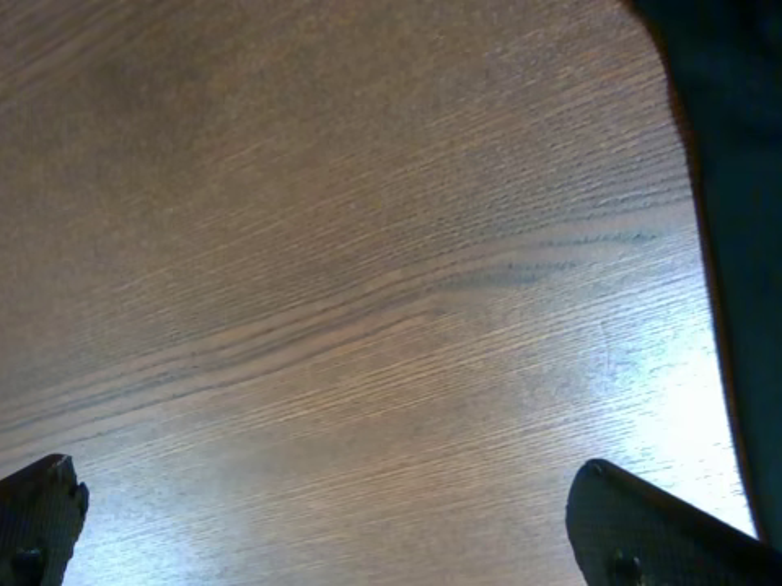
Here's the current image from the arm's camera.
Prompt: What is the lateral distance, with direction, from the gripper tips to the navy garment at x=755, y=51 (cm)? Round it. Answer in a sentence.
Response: With respect to the gripper tips, the lateral displacement of the navy garment at x=755, y=51 is 16 centimetres to the right.

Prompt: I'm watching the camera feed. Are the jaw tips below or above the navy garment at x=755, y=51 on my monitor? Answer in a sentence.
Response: The jaw tips appear below the navy garment at x=755, y=51 in the 2D image.

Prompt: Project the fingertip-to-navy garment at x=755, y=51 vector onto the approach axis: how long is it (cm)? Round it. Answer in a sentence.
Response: Measured along the approach axis, the fingertips are short of the navy garment at x=755, y=51 by 15 centimetres.

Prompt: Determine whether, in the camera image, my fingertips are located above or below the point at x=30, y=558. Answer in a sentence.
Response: The fingertips appear above the point at x=30, y=558 in the camera image.

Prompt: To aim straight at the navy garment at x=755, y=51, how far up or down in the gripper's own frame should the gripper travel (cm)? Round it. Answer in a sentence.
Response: In the wrist camera image, the vertical offset of the navy garment at x=755, y=51 from the gripper's pointing line is 7 centimetres up.

